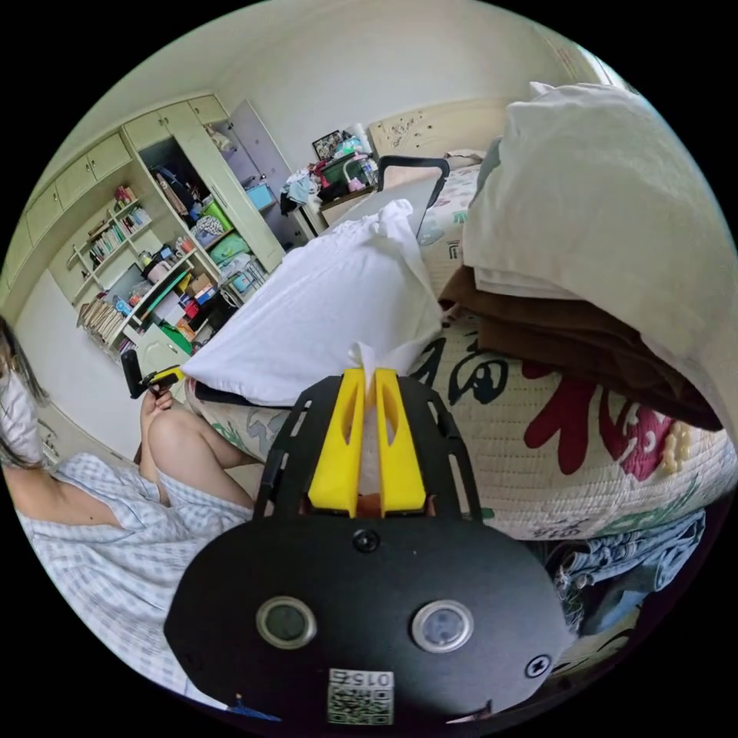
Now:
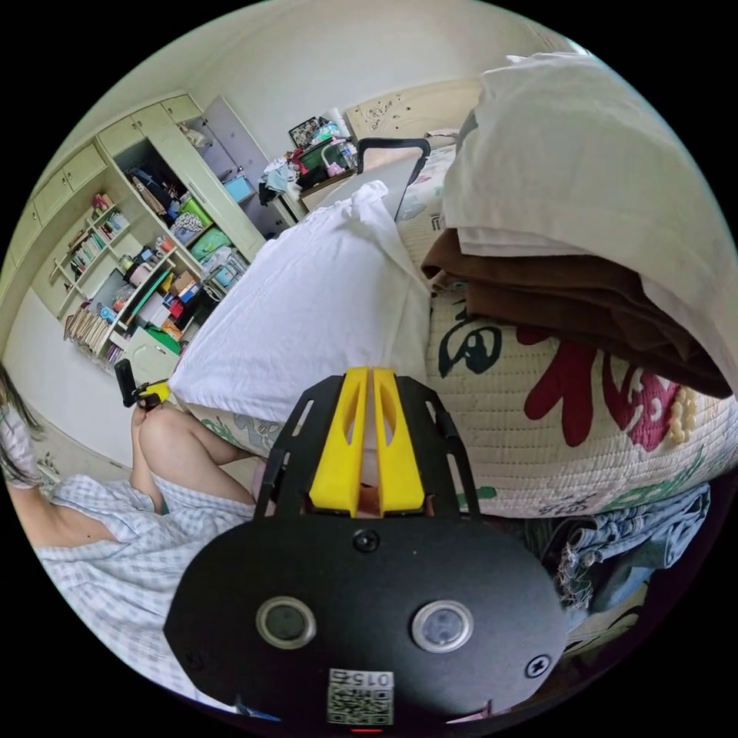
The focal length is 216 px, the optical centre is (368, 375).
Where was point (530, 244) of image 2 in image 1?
[539, 288]
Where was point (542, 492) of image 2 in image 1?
[536, 515]
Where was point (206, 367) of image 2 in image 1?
[223, 374]
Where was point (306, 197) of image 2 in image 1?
[326, 210]
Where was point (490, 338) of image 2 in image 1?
[498, 371]
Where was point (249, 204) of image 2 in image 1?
[270, 213]
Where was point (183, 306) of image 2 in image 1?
[198, 307]
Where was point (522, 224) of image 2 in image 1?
[534, 270]
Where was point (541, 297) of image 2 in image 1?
[547, 335]
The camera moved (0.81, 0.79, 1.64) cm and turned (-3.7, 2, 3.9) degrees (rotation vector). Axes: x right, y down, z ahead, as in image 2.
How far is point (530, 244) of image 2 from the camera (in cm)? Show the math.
Match in image 1: (539, 288)
Lens distortion: too large to triangulate
Depth ≈ 10.4 cm
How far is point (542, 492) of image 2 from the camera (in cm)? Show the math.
Match in image 1: (536, 515)
Lens distortion: too large to triangulate
Depth ≈ 13.0 cm
